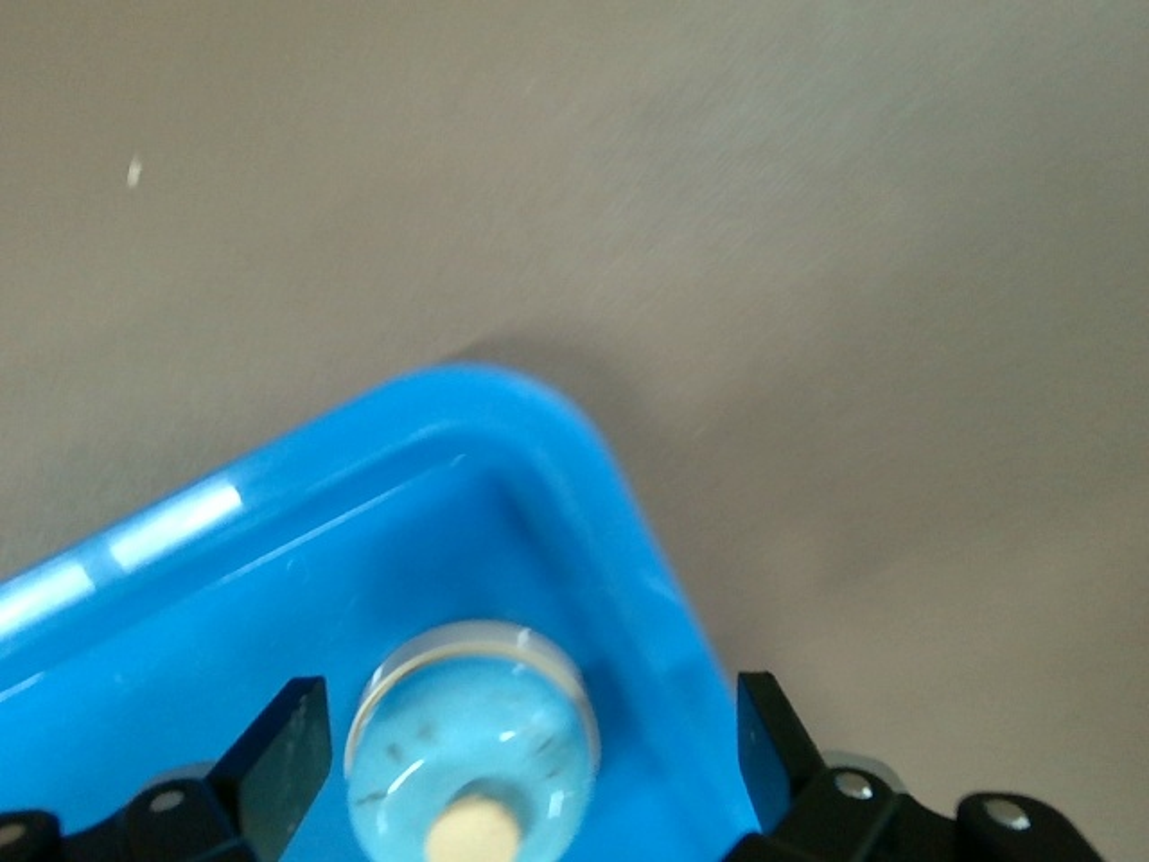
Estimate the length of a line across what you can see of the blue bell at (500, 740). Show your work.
Physical span ~ 6.1 cm
Endpoints: (347, 740), (598, 740)
Span in pixels = 598 - 347 = 251 px
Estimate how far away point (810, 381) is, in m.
0.190
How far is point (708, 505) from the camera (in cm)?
19.2
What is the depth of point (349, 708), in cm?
18.6
